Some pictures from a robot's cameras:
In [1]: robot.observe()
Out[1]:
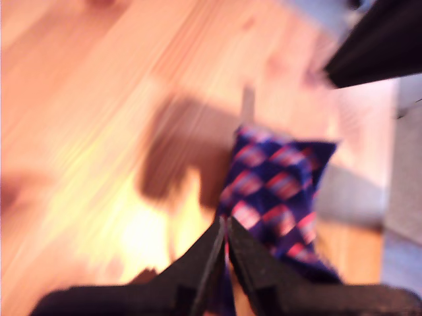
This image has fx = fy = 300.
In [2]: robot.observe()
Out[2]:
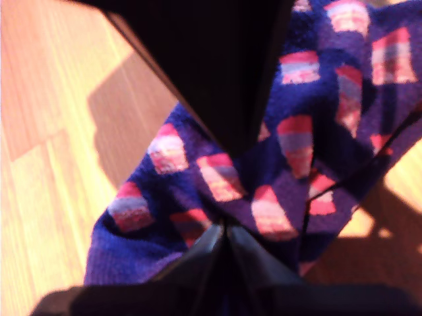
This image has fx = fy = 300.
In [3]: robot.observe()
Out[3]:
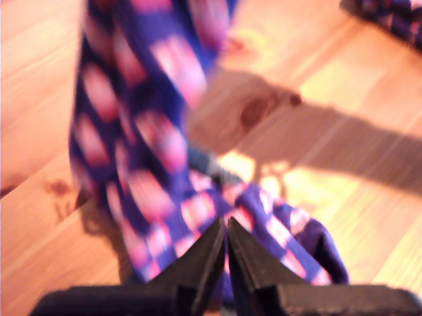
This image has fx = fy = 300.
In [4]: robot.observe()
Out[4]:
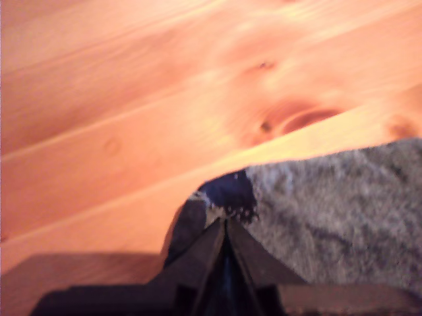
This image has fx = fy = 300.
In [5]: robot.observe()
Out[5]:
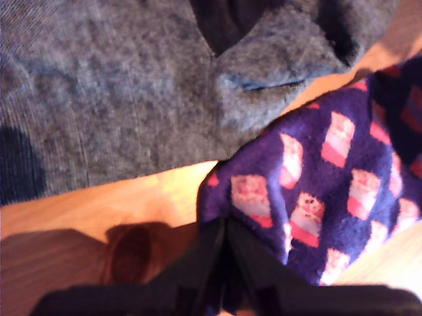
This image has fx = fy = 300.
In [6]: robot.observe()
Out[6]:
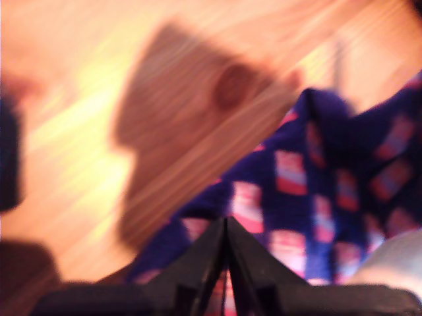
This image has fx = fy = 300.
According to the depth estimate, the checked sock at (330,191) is 159 mm from the camera.
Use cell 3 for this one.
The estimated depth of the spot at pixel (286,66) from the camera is 293 mm.
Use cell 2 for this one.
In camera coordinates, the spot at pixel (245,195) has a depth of 123 mm.
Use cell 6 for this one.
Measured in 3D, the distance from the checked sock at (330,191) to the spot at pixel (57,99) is 138 mm.
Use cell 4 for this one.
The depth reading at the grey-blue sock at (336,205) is 138 mm.
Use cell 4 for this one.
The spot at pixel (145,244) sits 143 mm from the camera.
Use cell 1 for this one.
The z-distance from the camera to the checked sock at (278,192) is 218 mm.
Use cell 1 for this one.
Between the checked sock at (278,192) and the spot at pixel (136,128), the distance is 122 mm.
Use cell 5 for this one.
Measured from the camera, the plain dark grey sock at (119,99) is 116 mm away.
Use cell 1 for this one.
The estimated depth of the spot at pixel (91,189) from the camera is 210 mm.
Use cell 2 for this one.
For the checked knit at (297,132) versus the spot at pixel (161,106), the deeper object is the spot at pixel (161,106).
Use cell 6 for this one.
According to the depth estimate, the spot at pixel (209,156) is 150 mm from the camera.
